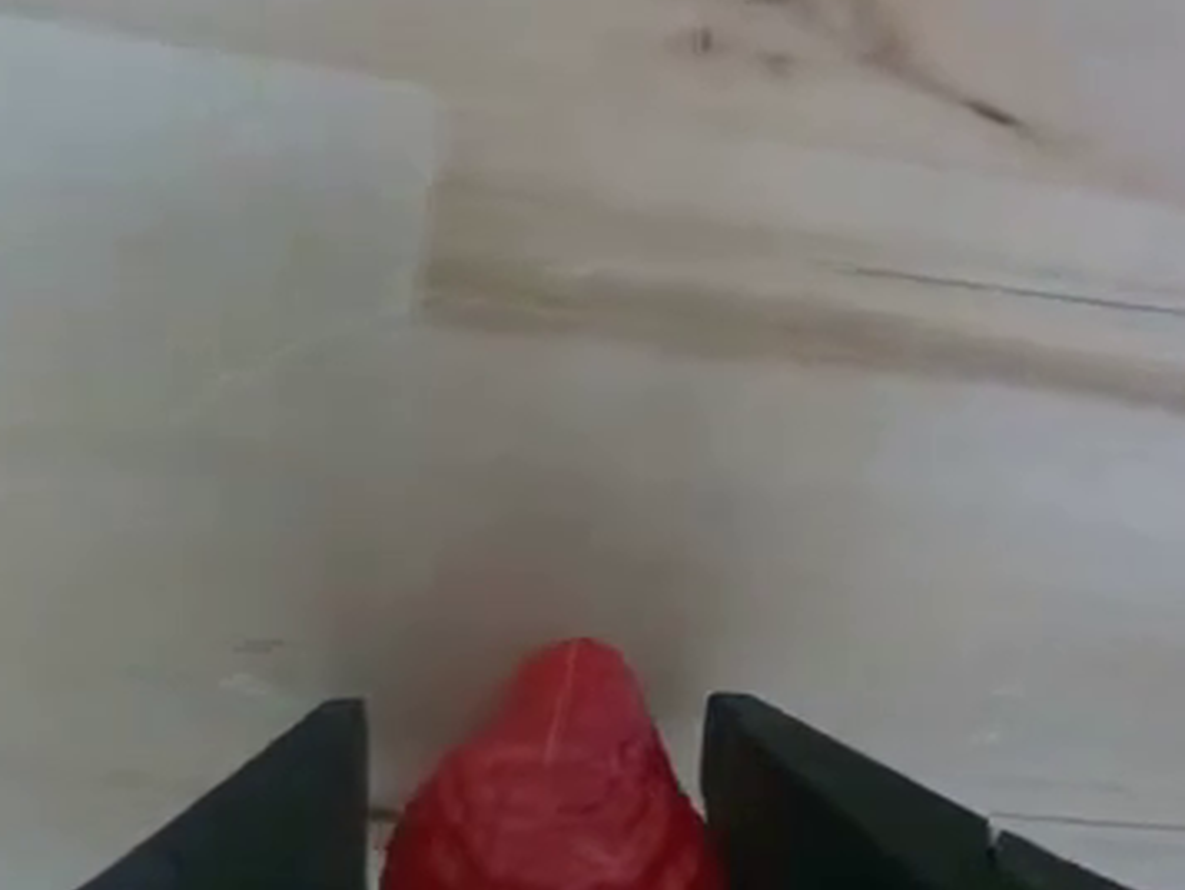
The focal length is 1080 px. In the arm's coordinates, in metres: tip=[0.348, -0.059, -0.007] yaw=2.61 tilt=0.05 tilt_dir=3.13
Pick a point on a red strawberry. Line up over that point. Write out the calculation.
Red strawberry: pixel (552, 828)
Going straight down, the gripper lands at: (540, 735)
Error right in the image ≈ -0.001 m
Error up in the image ≈ 0.000 m
Image right, in the arm's axes = (cos(yaw), sin(yaw)) = (cos(2.61), sin(2.61)) = (-0.862, 0.507)
Image up, in the arm's axes = (-sin(yaw), cos(yaw)) = (-0.507, -0.862)
Move = error right * image right + error up * image up = -0.001 * (-0.862, 0.507) + 0.000 * (-0.507, -0.862) = (0.001, -0.001) m
Goal = tip + move = (0.348, -0.059) + (0.001, -0.001) = (0.349, -0.060) m
Length of the move = sqrt(0.001^2 + (-0.001)^2) = 0.001 m
Lined up already (within 0.02 m)? 0.001 < 0.02, so yes
